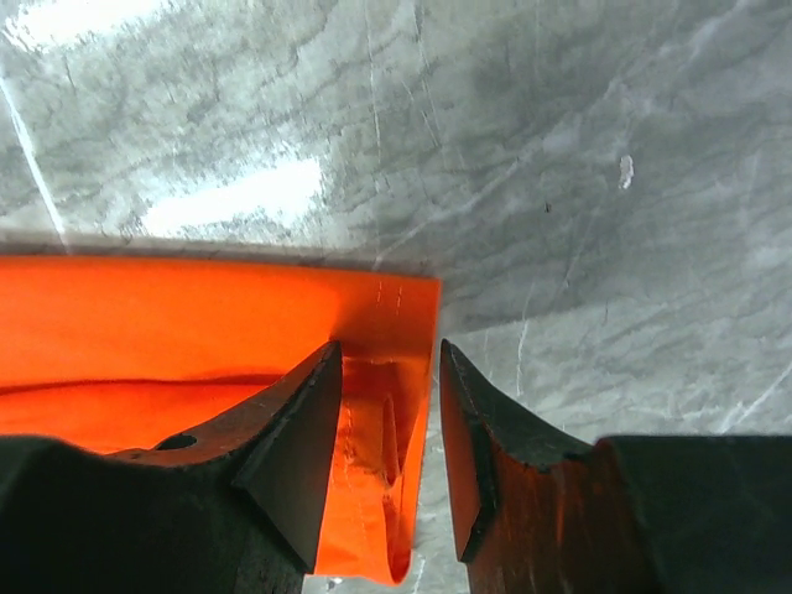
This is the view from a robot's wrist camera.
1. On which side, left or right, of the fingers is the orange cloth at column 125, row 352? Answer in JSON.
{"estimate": "left"}
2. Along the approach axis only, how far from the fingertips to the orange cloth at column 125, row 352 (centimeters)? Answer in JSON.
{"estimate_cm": 0.6}
